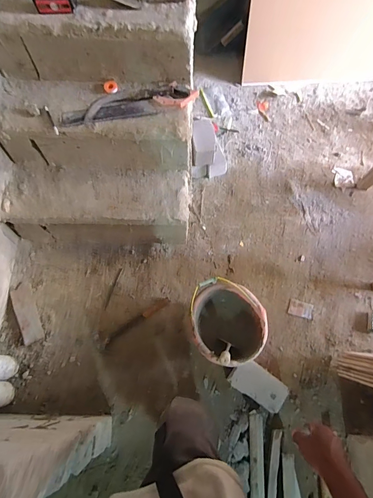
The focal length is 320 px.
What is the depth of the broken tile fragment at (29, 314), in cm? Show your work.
Endpoints: (18, 284), (35, 342)
True size ≈ 25.3 cm
Size in the image = √((35 - 18)² + (342 - 284)²) = 60 px
Depth = focal length · true size / size in the image = 320 · 25.3 / 60 = 134.9 cm
